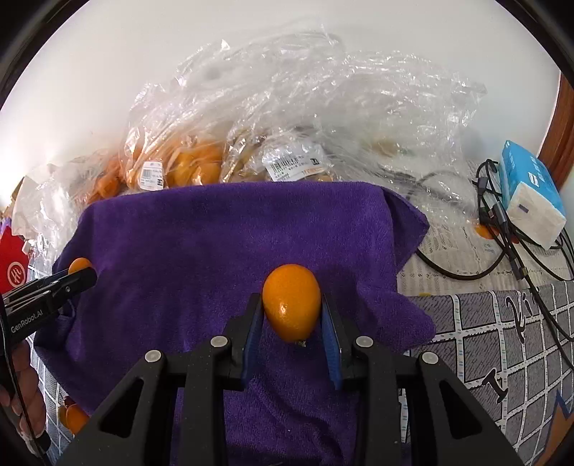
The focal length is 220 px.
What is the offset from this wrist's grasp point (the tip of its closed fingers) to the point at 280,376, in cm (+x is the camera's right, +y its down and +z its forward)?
(-0.8, 4.2, -1.5)

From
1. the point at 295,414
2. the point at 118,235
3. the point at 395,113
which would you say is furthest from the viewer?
the point at 118,235

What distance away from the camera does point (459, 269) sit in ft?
0.46

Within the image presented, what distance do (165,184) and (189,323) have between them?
6.55 inches

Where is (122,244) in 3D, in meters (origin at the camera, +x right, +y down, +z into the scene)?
(-0.182, 0.000, 0.189)

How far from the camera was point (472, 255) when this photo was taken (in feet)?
0.48

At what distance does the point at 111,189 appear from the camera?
0.25 m

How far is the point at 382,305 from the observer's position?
0.334 ft

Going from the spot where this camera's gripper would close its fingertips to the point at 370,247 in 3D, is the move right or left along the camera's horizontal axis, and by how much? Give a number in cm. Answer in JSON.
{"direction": "right", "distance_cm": 4.8}

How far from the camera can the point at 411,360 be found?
6.6 cm

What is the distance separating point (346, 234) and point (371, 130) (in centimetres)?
12.2

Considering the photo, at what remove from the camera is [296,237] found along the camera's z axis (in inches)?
6.54

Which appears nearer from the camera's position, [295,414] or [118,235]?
[295,414]

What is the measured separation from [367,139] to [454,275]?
0.493ft

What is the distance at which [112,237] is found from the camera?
193 millimetres

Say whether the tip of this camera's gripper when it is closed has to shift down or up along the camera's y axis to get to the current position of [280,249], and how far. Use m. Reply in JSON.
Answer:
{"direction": "up", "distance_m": 0.033}

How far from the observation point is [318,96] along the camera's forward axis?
0.18m

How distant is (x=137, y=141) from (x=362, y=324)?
0.34m

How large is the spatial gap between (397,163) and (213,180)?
0.19m

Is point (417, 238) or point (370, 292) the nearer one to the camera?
point (370, 292)

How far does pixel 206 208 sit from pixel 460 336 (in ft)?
0.73

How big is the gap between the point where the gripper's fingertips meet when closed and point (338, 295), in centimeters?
3.2

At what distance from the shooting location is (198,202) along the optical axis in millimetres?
175

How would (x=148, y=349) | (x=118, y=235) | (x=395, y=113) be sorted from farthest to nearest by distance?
1. (x=118, y=235)
2. (x=395, y=113)
3. (x=148, y=349)

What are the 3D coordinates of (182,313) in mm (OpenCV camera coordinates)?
(-80, 51, 142)

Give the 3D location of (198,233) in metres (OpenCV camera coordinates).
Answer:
(-0.082, -0.010, 0.183)
